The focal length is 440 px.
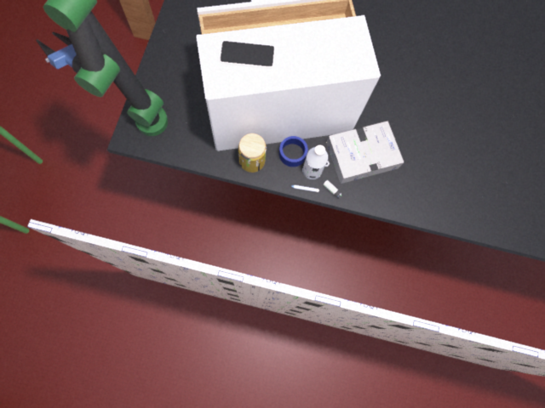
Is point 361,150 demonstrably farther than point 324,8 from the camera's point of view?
Yes

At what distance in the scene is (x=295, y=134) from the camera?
4.883 feet

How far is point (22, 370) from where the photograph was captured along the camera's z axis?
208.9 centimetres

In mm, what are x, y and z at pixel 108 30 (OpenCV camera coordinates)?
(-965, -1025, 2610)

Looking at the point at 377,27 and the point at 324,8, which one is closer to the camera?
the point at 324,8

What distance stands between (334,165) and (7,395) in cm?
185.0

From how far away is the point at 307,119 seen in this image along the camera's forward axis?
1.391m

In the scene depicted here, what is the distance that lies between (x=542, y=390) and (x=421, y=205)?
4.611 feet

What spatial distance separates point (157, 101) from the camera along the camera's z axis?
1.407m

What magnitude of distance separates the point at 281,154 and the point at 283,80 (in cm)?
31.7

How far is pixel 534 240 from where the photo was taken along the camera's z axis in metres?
1.472

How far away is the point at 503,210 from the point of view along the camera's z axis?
4.908 feet

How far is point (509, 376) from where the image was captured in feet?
7.153

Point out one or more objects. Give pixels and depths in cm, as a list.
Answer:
- bottle (315,162): 136.7 cm
- phone (247,54): 120.3 cm
- jar (252,152): 136.7 cm

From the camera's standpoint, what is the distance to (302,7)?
1301 mm

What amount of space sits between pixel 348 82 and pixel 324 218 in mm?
1217

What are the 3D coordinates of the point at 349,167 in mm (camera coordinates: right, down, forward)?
(252, -121, 1450)
